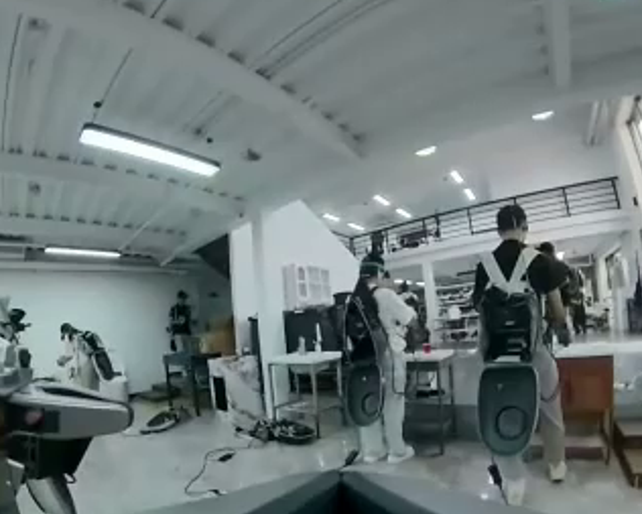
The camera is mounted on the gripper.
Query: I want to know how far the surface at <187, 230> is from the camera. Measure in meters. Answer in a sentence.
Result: From the lens, the surface at <187, 230> is about 5.243 meters away.
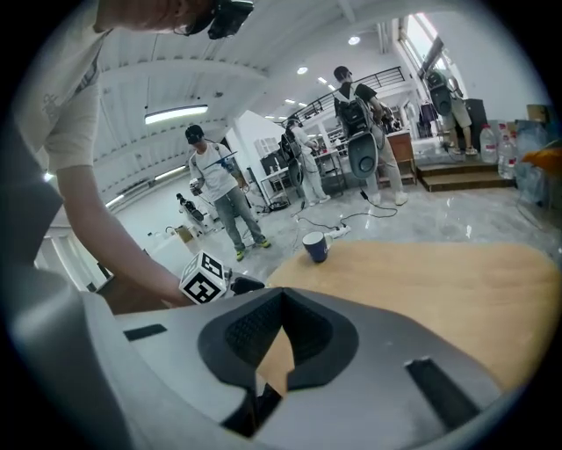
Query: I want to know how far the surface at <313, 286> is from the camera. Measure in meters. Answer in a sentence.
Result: From the lens, the surface at <313, 286> is about 0.372 meters away.
